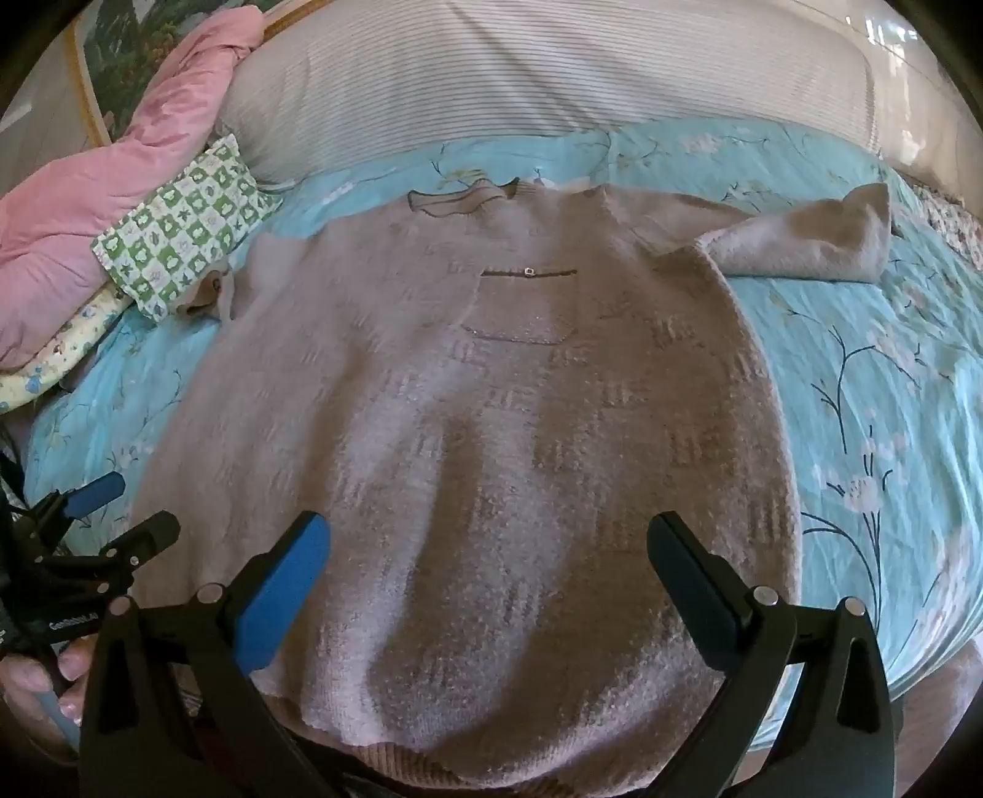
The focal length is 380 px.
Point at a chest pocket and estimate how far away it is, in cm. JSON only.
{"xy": [523, 306], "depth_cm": 24.7}
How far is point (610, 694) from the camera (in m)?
0.101
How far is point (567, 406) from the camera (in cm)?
19.1
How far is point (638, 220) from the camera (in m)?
0.276
